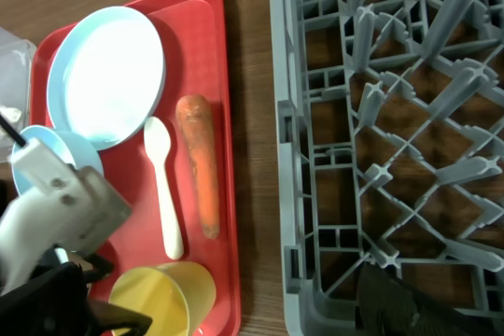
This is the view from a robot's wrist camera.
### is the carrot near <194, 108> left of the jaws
Yep

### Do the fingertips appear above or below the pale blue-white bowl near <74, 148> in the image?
Below

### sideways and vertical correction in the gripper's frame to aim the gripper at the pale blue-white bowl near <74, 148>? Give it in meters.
0.156 m to the left / 0.044 m down

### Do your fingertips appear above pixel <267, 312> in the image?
Yep

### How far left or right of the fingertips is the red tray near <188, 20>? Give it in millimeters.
39 mm to the left

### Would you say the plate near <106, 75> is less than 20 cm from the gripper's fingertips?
Nope

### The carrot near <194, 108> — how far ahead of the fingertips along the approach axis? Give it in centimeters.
22.3 cm

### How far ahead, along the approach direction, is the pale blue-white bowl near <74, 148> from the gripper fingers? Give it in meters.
0.227 m

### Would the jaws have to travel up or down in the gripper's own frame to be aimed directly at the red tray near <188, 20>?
Up

